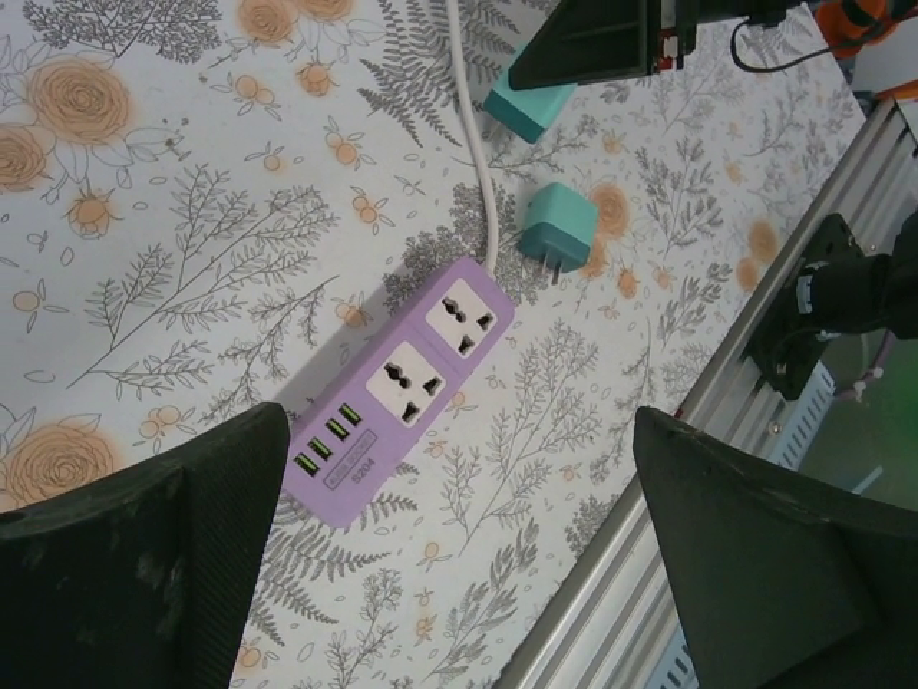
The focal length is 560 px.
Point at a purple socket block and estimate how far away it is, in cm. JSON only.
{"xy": [346, 481], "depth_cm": 27.4}
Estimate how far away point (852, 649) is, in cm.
6.6
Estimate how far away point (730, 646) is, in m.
0.09
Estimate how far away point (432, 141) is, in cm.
35.0
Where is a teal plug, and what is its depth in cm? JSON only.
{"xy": [560, 228], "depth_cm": 35.5}
